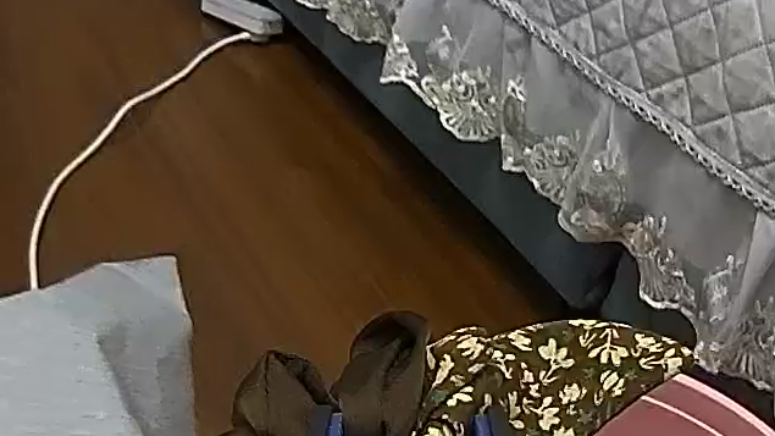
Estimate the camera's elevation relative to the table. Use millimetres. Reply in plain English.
The camera is at 201 mm.
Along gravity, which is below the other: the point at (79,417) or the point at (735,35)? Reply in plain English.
The point at (79,417) is lower.
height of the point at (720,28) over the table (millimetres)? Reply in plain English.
Its height is 57 mm.
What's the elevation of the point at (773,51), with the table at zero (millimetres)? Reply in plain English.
Its height is 63 mm.
